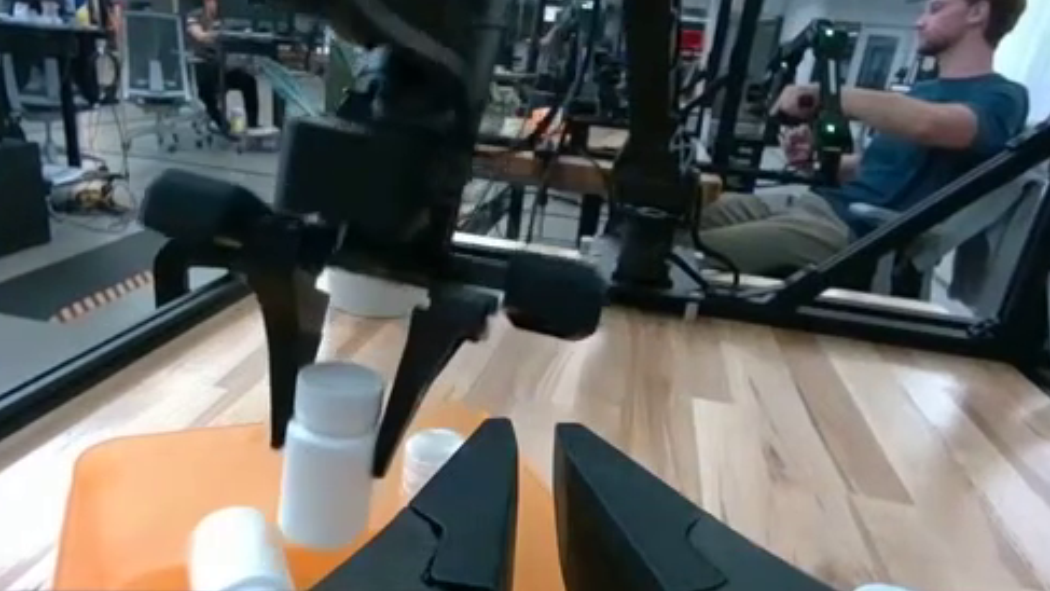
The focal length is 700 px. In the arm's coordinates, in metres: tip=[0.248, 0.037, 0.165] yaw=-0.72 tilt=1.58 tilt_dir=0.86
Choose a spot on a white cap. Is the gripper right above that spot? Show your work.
White cap: pixel (339, 389)
Where the gripper would land: below the picture
Offset right in the picture ~ -0.058 m
Offset up in the picture ~ 0.147 m
Picture right, in the arm's axes = (cos(yaw), sin(yaw)) = (cos(-0.72), sin(-0.72)) = (0.752, -0.659)
Picture up, in the arm's axes = (-sin(yaw), cos(yaw)) = (0.659, 0.752)
Move = offset right * picture right + offset up * picture up = -0.058 * (0.752, -0.659) + 0.147 * (0.659, 0.752) = (0.053, 0.149) m
Target = tip + move = (0.248, 0.037) + (0.053, 0.149) = (0.301, 0.186) m
Length of the move = sqrt(0.053**2 + 0.149**2) = 0.158 m
Lined up (within 0.02 m)? 0.158 >= 0.02, so no
